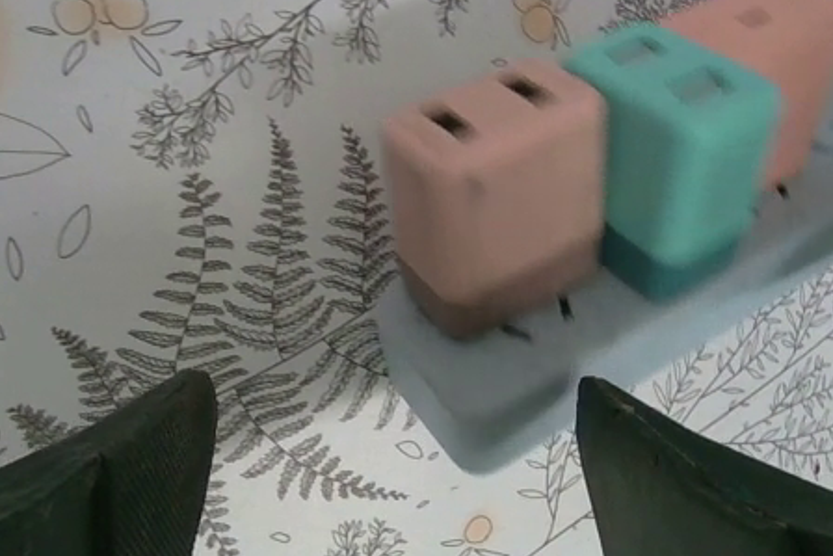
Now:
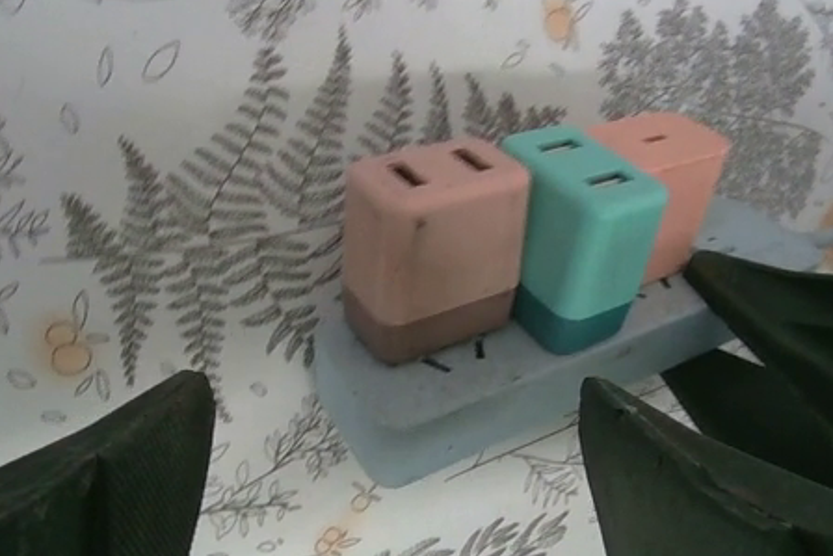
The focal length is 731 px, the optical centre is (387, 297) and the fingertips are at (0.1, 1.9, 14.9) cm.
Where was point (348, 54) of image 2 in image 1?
[288, 149]
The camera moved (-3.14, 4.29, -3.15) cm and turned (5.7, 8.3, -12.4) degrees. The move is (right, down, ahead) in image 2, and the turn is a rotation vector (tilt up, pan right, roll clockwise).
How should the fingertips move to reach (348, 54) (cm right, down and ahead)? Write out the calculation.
Same point in image 1: (288, 149)
Lens distortion: small
With the camera's turn undone = (288, 149) rotated by (-5.7, -8.3, 12.4) degrees = (208, 191)
Parallax in x = 208 - 348 = -140 px
Pixels from centre = 208 - 387 = -179 px
Depth = (focal length * move right - pixels from centre * move ahead) / parallax = (731 * (-3.14) - (-179) * (-3.15)) / (-140) = (-2295.34 - 563.85) / (-140) = -2859.19 / (-140) = 20.4 cm
Right of the camera = (x - centre x) * depth / focal length = (348 - 387) * 20.4 / 731 = -1.1 cm
Down from the camera = (y - centre y) * depth / focal length = (54 - 297) * 20.4 / 731 = -6.8 cm
Offset = (right, down, depth) - fingertips = (-1.1, -6.8, 20.4) - (0.1, 1.9, 14.9) = (-1.2, -8.7, 5.5) cm
If I closed now, would that point be between the fingertips? no
